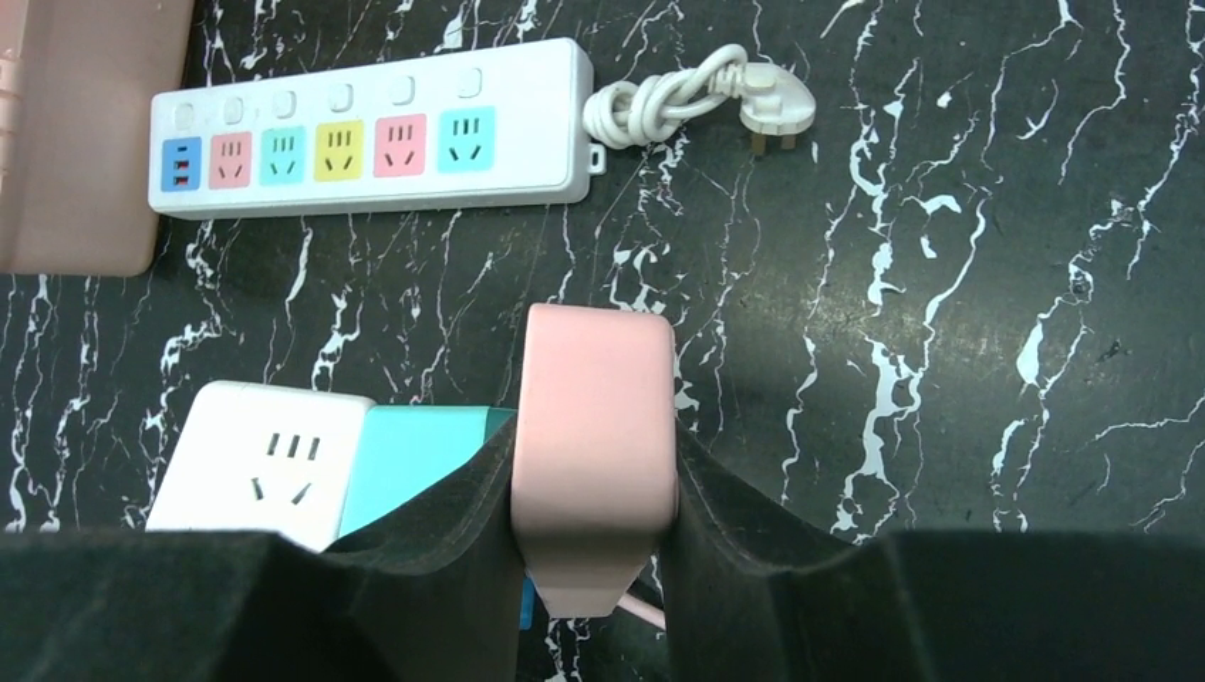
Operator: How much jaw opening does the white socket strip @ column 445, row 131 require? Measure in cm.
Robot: 8.2 cm
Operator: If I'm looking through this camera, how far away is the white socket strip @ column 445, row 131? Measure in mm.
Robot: 330 mm
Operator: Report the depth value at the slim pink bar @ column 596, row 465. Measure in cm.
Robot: 10.7 cm
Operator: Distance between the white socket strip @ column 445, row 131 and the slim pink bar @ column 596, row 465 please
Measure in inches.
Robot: 10.8 in
